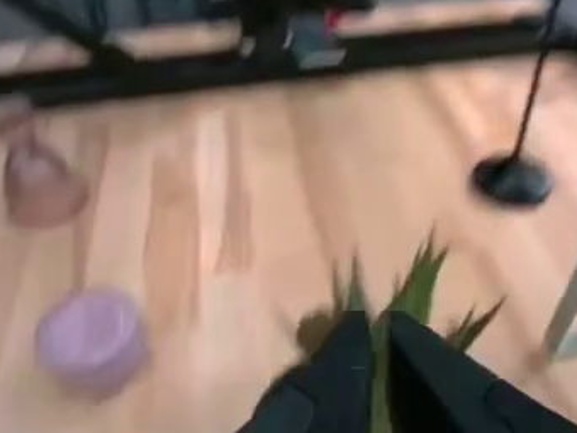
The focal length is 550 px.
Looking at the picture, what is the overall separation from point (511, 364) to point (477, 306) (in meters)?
0.05

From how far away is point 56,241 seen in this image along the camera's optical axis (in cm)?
46.5

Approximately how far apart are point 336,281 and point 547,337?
148 millimetres

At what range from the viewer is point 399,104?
0.59 meters

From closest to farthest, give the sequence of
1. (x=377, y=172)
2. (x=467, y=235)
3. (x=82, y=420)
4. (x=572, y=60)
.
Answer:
(x=82, y=420) → (x=467, y=235) → (x=377, y=172) → (x=572, y=60)

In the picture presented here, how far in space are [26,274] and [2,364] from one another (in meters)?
0.08

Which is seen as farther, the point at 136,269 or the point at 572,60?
the point at 572,60

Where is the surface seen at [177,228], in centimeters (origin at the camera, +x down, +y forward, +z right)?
(1.0, 46.5, -9.0)

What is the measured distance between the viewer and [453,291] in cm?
39.1

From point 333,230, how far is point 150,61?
319mm

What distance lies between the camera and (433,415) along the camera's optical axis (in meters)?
0.07

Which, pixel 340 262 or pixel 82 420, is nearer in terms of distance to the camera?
pixel 82 420

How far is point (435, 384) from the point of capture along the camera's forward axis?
7.2cm

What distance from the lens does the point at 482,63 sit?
0.64m

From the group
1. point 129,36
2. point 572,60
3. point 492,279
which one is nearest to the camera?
point 492,279

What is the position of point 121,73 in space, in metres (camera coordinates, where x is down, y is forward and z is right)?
(-0.152, 0.620, -0.178)

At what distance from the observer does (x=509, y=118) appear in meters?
0.56

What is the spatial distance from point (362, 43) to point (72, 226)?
387mm

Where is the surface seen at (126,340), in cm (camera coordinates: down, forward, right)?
(7.4, 33.5, -9.6)

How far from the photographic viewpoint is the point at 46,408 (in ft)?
1.14

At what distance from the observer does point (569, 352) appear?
0.34 m

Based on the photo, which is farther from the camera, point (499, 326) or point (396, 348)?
point (499, 326)

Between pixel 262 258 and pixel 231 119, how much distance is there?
0.681ft
